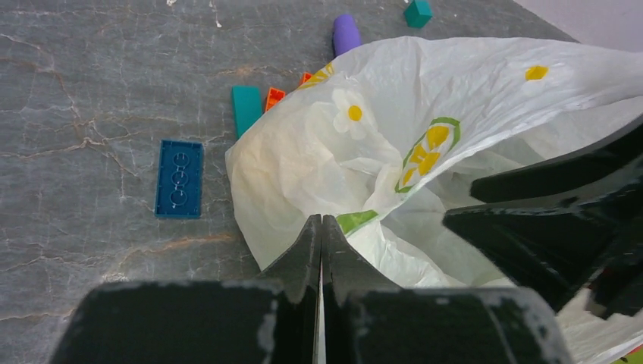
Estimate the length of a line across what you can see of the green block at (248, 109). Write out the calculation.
True span ~ 2.6 cm
Edge pixels: (234, 112), (261, 108)
Apparent span = sqrt((261 - 234)**2 + (112 - 108)**2) = 27 px
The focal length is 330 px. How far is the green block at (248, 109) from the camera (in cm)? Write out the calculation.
Depth = focal length * true span / apparent span = 330 * 2.6 / 27 = 31.8 cm
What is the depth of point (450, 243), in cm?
29.6
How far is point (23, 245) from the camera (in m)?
0.22
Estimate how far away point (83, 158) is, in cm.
24.9
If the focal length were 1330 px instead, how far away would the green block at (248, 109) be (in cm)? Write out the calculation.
Depth = focal length * true span / apparent span = 1330 * 2.6 / 27 = 128.1 cm
